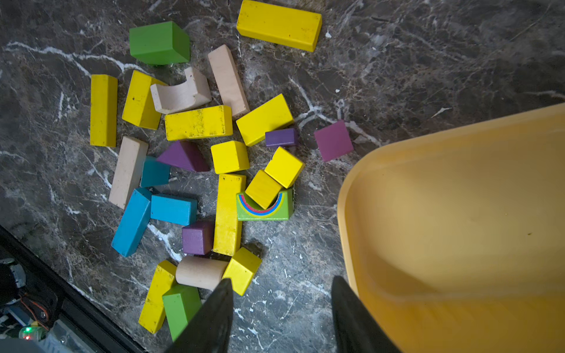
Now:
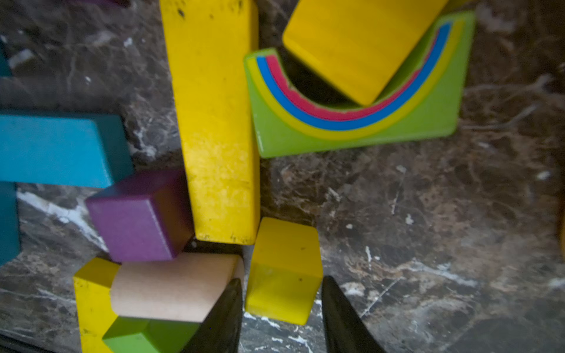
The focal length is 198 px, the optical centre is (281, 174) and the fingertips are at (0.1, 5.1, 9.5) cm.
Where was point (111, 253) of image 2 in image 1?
[174, 257]
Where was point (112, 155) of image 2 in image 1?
[191, 214]
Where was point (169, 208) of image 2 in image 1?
[207, 235]
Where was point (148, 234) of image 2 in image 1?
[198, 244]
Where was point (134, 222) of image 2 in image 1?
[194, 238]
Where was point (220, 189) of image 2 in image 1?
[225, 230]
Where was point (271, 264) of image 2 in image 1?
[238, 264]
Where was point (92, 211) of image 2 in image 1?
[183, 232]
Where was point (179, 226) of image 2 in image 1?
[208, 243]
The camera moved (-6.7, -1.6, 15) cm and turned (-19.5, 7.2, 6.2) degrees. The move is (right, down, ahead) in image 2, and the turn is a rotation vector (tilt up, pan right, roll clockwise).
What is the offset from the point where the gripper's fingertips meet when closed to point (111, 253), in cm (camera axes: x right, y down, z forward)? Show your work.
Match in image 1: (174, 257)
Lens distortion: small, but non-square pixels can throw off triangulation
Depth by eye ~ 8.4 cm
Right of the camera ~ -7.2 cm
Down from the camera ~ 3.1 cm
From the fingertips = (right, down, depth) - fingertips = (-7.2, 3.1, 8.4) - (0.1, 5.1, 9.5) = (-7.3, -2.0, -1.1) cm
Between the fingers? no
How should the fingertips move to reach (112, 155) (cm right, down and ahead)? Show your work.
Match in image 1: (191, 214)
Lens distortion: small
With the camera's turn undone = (191, 214) rotated by (19.5, -7.2, -6.2) degrees = (162, 158)
Parallax in x = 162 - 112 = 50 px
Pixels from centre = 162 - 281 = -119 px
Depth = (focal length * move right - pixels from centre * move ahead) / parallax = (198 * (-6.7) - (-119) * 15) / 50 = (-1326.6 - (-1785)) / 50 = 458.4 / 50 = 9.2 cm
Right of the camera = (x - centre x) * depth / focal length = (112 - 281) * 9.2 / 198 = -7.9 cm
Down from the camera = (y - centre y) * depth / focal length = (155 - 174) * 9.2 / 198 = -0.9 cm
From the fingertips = (right, down, depth) - fingertips = (-7.9, -0.9, 9.2) - (0.1, 5.1, 9.5) = (-8.0, -6.0, -0.3) cm
Between the fingers? no
